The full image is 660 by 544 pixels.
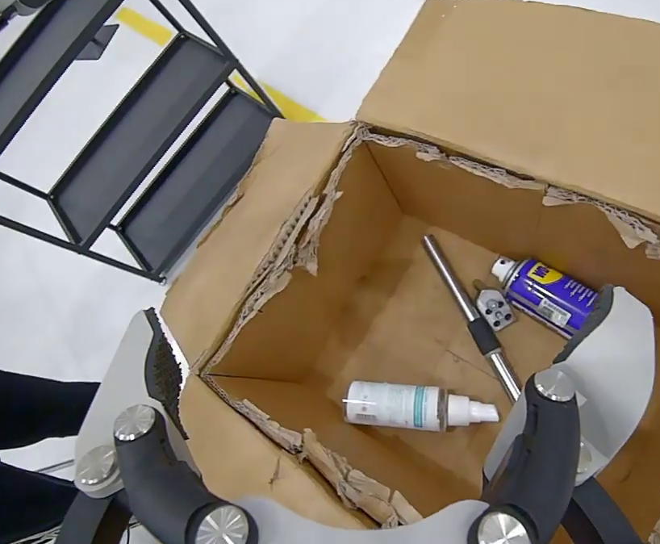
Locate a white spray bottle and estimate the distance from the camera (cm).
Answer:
(410, 407), 33.5 cm

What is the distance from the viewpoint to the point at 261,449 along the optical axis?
0.254 meters

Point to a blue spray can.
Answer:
[549,295]

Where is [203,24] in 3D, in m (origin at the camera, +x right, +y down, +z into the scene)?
(-0.364, -0.688, 1.118)

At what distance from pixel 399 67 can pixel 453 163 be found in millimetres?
90

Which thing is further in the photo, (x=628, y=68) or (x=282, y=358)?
(x=282, y=358)

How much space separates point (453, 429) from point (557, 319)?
14.0 centimetres

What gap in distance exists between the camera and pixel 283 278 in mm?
309

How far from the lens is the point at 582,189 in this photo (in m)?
0.212

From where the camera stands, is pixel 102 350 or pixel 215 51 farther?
pixel 102 350

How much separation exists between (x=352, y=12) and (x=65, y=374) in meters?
1.874

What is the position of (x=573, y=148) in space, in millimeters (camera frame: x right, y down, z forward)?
(145, -75, 219)

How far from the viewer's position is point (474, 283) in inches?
14.64

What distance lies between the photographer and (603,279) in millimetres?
282

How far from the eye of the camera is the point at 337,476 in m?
0.236

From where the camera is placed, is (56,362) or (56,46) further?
(56,362)

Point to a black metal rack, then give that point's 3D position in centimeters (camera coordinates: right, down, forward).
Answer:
[126,126], at (-66.2, -46.2, 131.5)

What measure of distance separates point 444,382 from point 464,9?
316mm

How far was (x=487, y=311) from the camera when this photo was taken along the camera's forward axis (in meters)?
0.352

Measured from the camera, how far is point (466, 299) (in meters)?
0.364

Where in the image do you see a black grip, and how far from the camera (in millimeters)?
[483,336], 340 millimeters
